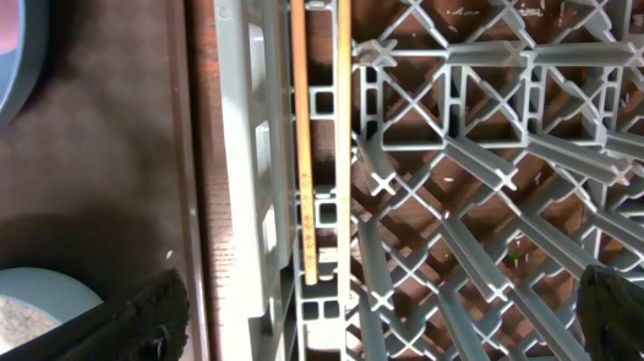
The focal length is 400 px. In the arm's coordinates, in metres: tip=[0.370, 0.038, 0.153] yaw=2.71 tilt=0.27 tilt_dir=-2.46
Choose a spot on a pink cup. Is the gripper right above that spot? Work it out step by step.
Pink cup: pixel (7, 17)
Spot straight below the gripper: (345, 173)
Offset right in the image ~ -0.175 m
Offset up in the image ~ 0.084 m
Image right, in the arm's axes = (cos(yaw), sin(yaw)) = (cos(2.71), sin(2.71)) = (-0.908, 0.418)
Image up, in the arm's axes = (-sin(yaw), cos(yaw)) = (-0.418, -0.908)
Move = offset right * image right + offset up * image up = -0.175 * (-0.908, 0.418) + 0.084 * (-0.418, -0.908) = (0.124, -0.149) m
Target = tip + move = (0.370, 0.038) + (0.124, -0.149) = (0.494, -0.111) m
Distance to move = sqrt(0.124**2 + (-0.149)**2) = 0.194 m
Lined up (within 0.02 m)? 0.194 >= 0.02, so no
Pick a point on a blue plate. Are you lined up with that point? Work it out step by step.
Blue plate: pixel (14, 75)
Spot straight below the gripper: (345, 173)
Offset right in the image ~ -0.149 m
Offset up in the image ~ 0.055 m
Image right, in the arm's axes = (cos(yaw), sin(yaw)) = (cos(2.71), sin(2.71)) = (-0.908, 0.418)
Image up, in the arm's axes = (-sin(yaw), cos(yaw)) = (-0.418, -0.908)
Move = offset right * image right + offset up * image up = -0.149 * (-0.908, 0.418) + 0.055 * (-0.418, -0.908) = (0.112, -0.112) m
Target = tip + move = (0.370, 0.038) + (0.112, -0.112) = (0.482, -0.074) m
Distance to move = sqrt(0.112**2 + (-0.112)**2) = 0.158 m
Lined up (within 0.02 m)? 0.158 >= 0.02, so no
